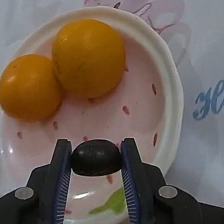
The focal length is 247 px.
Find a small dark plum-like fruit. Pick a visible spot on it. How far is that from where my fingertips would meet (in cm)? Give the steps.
Where the fingertips would meet: pixel (98, 152), depth: about 12.9 cm
Small dark plum-like fruit: pixel (96, 157), depth: about 11.2 cm
Forward = object depth - fingertip depth = 11.2 - 12.9 = -1.7 cm
Right of the fingertips: about -0.1 cm
Down from the fingertips: about -0.2 cm
Straight-line distance = sqrt(forward^2 + right^2 + down^2) = sqrt((-1.7)^2 + (-0.1)^2 + (-0.2)^2) = 1.7 cm
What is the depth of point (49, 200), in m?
0.076
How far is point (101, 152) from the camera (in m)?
0.114
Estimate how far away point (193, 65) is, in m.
0.164
